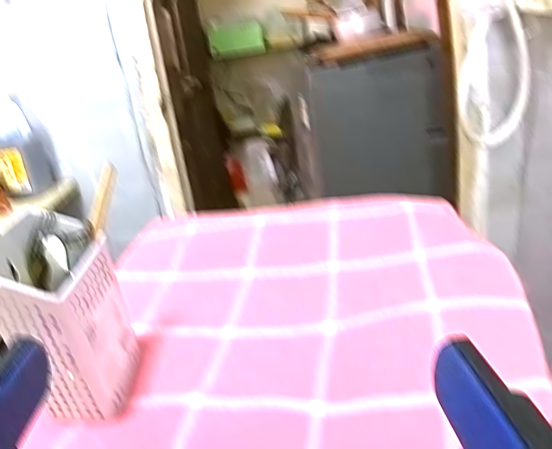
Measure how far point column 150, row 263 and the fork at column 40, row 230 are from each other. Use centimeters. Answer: 22.1 centimeters
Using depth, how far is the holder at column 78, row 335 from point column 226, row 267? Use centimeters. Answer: 26.2 centimeters
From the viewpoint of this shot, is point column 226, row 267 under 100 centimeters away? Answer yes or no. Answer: Yes
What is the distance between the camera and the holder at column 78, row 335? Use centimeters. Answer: 31.6 centimeters
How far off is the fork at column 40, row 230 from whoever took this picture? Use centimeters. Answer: 38.4 centimeters
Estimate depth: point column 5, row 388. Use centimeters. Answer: 8.2 centimeters
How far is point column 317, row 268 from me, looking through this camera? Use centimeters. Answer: 52.9 centimeters
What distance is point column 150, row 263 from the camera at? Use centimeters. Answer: 59.4 centimeters
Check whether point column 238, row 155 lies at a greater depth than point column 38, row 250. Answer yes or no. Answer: Yes
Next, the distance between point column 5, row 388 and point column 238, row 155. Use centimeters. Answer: 190.5 centimeters
